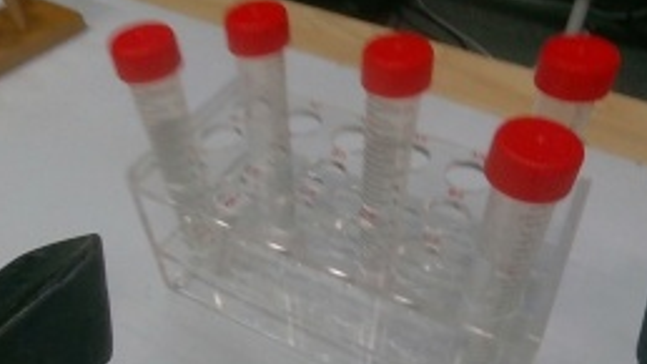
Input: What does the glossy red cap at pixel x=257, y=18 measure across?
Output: around 1.9 centimetres
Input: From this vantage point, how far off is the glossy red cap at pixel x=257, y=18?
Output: around 17.1 centimetres
